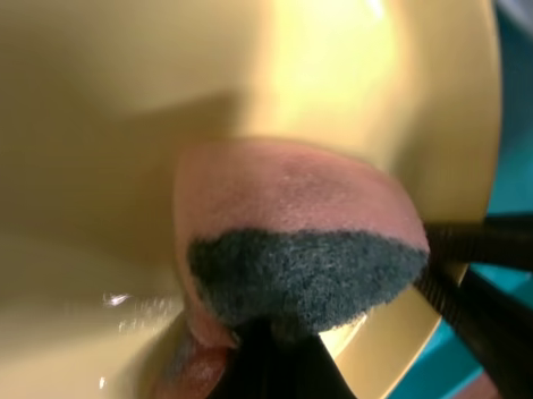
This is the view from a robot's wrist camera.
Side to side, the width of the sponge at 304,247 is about 57 mm.
